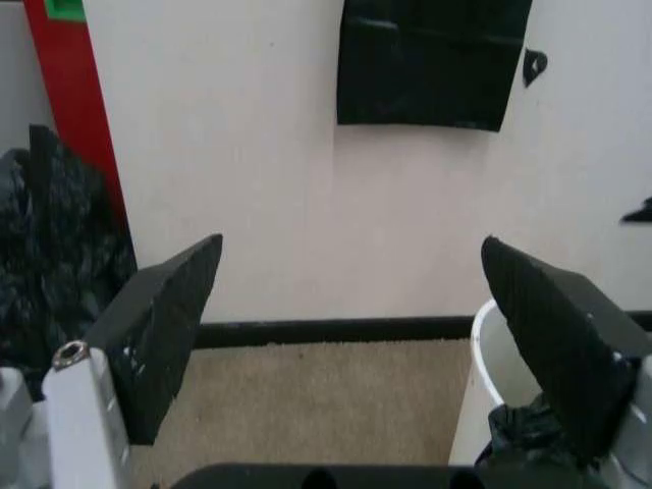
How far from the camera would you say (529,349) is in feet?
0.32

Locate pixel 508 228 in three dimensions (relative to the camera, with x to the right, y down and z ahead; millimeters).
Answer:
(411, -28, 740)

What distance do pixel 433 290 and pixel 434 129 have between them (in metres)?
0.30

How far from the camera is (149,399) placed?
0.267ft

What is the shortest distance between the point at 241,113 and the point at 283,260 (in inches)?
9.59

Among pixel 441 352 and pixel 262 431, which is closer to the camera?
pixel 262 431

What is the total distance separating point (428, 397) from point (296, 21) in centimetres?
62.0

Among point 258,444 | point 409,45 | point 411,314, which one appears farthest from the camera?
point 411,314

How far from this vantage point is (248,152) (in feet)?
1.97

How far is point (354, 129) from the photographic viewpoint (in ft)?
2.00

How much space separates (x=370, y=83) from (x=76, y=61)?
0.55m

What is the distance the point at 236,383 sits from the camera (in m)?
0.72

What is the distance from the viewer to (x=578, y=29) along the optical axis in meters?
0.58

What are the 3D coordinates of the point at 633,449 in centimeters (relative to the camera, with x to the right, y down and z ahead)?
(6.5, 3.3, 7.0)

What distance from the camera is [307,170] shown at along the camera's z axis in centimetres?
63.0

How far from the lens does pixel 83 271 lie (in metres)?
0.60

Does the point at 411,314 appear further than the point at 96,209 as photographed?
Yes
